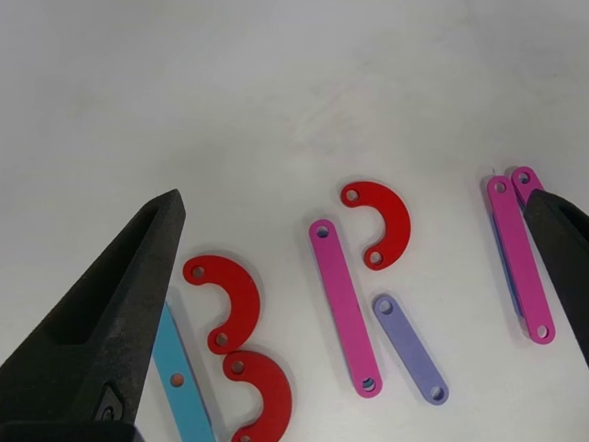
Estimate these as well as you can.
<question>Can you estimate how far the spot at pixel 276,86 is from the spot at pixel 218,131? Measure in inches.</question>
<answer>around 2.3 in</answer>
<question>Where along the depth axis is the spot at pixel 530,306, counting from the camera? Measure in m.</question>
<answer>around 0.315 m</answer>
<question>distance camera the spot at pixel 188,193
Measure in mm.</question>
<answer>around 335 mm</answer>
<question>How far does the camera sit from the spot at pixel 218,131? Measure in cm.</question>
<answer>around 34.4 cm</answer>
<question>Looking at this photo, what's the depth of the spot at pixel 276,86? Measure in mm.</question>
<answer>around 351 mm</answer>
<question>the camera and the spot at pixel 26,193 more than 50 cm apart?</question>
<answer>no</answer>
